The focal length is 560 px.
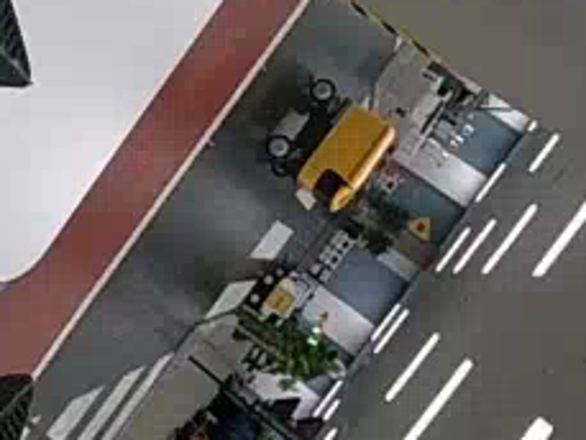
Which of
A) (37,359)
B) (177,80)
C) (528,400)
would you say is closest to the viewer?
(177,80)

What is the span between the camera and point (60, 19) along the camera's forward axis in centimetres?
36.7

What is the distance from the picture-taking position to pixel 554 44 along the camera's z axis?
212.3 cm

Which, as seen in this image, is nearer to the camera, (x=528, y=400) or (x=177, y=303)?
(x=528, y=400)

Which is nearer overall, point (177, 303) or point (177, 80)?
point (177, 80)

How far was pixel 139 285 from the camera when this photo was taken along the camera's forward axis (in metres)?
3.731

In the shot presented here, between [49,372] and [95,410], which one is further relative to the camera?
[95,410]

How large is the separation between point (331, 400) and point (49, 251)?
1178.2 cm

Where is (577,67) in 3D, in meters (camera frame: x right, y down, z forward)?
(1.063, -0.573, 2.166)

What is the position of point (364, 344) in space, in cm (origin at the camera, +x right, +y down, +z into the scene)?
(188.2, 332.9, 1500.5)

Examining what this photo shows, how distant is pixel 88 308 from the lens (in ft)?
10.357

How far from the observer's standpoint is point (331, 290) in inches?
605.19

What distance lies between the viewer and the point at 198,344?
6.888 m

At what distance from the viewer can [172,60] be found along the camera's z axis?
0.526m

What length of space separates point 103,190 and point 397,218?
12048 mm

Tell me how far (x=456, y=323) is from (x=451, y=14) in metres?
6.341

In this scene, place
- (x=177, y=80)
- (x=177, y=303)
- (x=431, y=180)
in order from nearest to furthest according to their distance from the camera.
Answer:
1. (x=177, y=80)
2. (x=177, y=303)
3. (x=431, y=180)

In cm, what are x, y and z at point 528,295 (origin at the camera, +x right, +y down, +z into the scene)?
(249.0, 80.7, 607.5)

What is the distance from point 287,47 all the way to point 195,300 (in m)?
3.063

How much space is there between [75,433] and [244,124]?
3176 mm

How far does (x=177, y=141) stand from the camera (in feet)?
9.214

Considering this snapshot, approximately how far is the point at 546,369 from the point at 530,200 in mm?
5243

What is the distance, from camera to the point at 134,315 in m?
4.079
